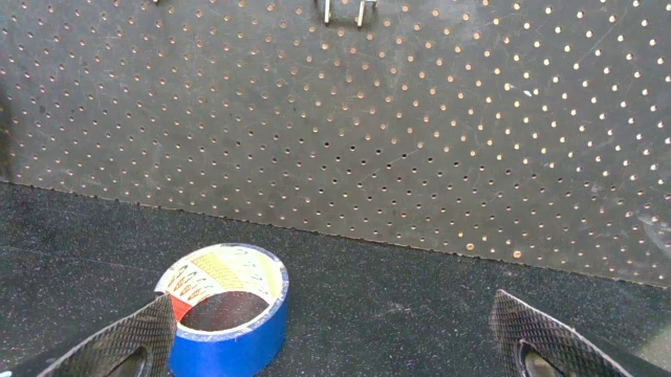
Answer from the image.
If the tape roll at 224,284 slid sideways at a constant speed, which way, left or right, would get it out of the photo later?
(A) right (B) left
A
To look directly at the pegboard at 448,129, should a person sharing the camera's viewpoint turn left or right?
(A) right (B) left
A
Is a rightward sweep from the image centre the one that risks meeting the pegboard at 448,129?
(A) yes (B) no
A
